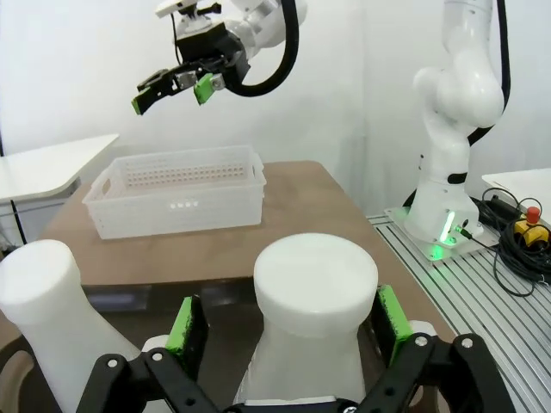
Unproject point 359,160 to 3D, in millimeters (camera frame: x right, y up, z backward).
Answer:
(469, 273, -1679)

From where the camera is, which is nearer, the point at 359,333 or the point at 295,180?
the point at 359,333

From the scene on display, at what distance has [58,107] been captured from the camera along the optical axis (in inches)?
42.11

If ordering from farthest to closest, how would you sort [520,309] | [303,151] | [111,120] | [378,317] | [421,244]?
[303,151] > [111,120] > [421,244] > [520,309] > [378,317]

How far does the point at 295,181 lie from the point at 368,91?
1147mm

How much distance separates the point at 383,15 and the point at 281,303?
168.6 centimetres

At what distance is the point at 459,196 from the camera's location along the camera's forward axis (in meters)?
0.67

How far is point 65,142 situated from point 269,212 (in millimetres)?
1138

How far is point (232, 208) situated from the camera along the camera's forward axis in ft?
1.54

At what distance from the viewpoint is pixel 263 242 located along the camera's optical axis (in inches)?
17.58

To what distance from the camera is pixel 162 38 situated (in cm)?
110.4

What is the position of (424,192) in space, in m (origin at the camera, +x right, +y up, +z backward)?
(0.363, 0.043, -0.703)

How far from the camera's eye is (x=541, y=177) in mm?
1003

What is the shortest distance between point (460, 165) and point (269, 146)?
0.98 metres

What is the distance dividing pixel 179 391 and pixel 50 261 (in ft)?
0.31

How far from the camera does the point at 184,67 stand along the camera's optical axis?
14.81 inches

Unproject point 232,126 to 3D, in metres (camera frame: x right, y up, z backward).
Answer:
(-0.190, 0.376, -1.381)

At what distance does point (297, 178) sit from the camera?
2.165ft

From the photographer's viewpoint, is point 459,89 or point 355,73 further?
point 355,73

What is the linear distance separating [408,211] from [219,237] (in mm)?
589

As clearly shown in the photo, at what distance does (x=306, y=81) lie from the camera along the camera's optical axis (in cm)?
139.2

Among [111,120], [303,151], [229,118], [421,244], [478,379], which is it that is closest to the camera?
[478,379]
